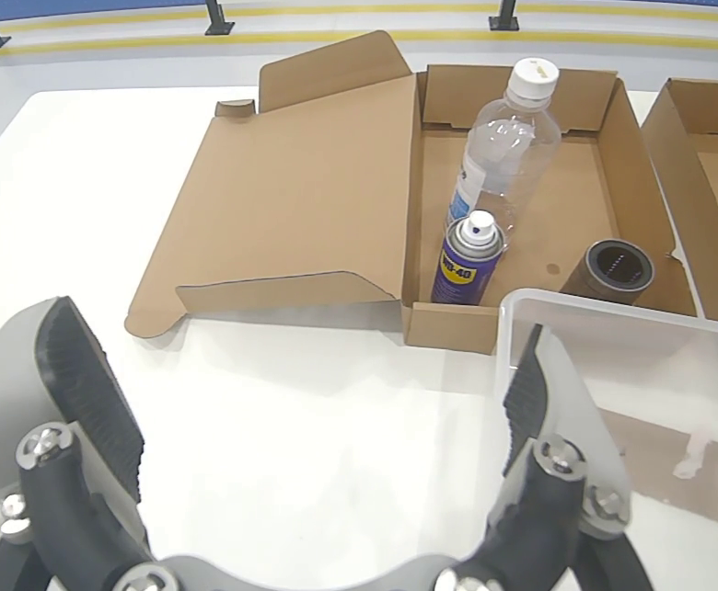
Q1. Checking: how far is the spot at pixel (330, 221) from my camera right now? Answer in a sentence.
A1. That's 41.4 cm.

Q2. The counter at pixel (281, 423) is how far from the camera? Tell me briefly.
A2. 36.2 cm or so.

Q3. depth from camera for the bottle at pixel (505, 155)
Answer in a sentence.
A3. Its depth is about 33.2 cm.

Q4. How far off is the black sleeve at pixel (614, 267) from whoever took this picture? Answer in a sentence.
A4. That's 37.4 cm.

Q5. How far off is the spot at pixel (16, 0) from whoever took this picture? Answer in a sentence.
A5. The depth is 220.9 cm.

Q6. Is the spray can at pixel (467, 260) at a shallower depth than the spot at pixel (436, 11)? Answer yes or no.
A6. Yes

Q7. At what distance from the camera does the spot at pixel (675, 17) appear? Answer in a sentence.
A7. The camera is 216.0 cm from the spot at pixel (675, 17).

